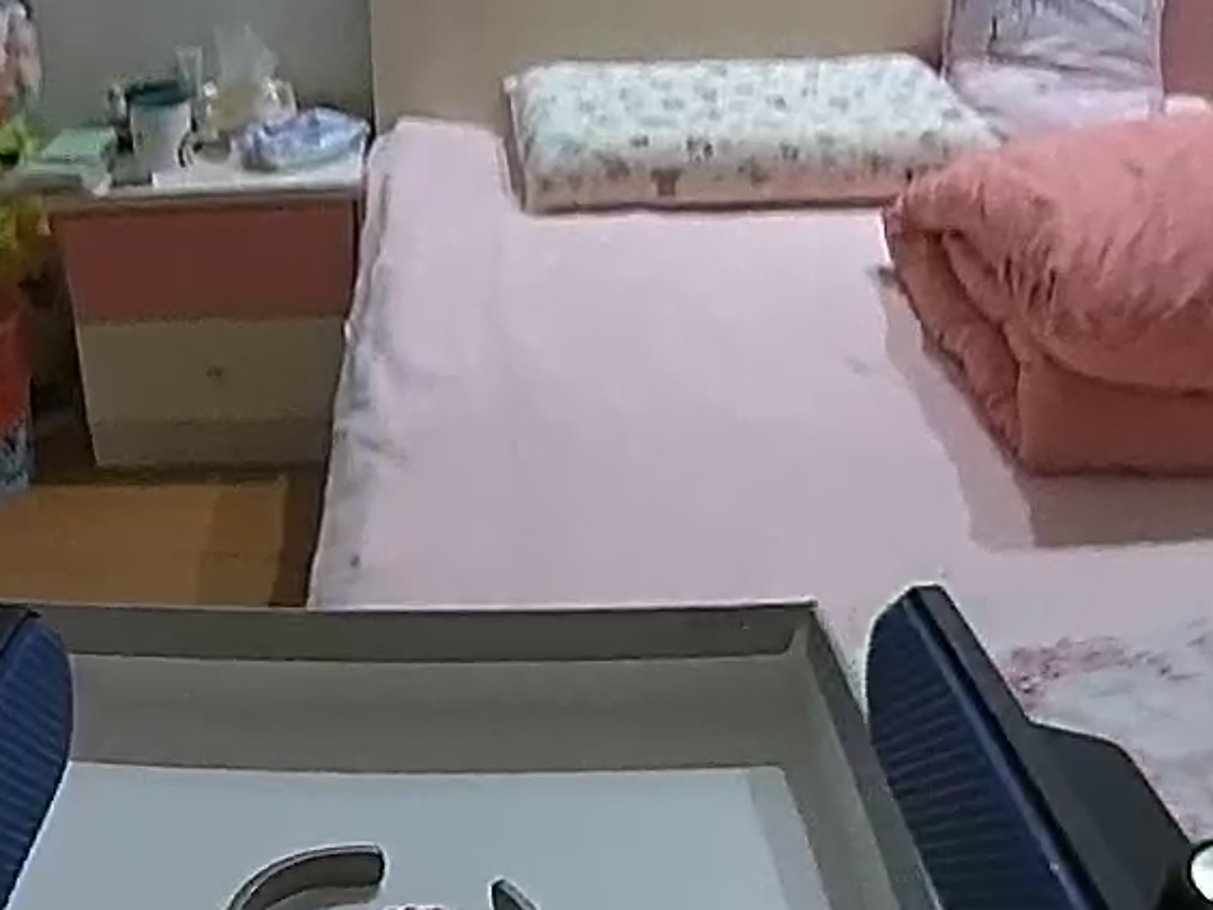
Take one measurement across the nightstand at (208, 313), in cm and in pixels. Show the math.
Actual size ≈ 46.3 cm
Edge pixels: (208, 159), (208, 464)
Apparent size = 464 − 159 = 305 px
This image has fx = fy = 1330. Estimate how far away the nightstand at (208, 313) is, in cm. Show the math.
Distance = focal length × actual size / apparent size = 1330 × 46.3 / 305 = 201.9 cm
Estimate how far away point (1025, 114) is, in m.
1.80
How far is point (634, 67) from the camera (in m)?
2.00
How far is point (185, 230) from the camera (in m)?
1.87
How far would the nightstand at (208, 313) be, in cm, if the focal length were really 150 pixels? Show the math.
Distance = focal length × actual size / apparent size = 150 × 46.3 / 305 = 22.8 cm
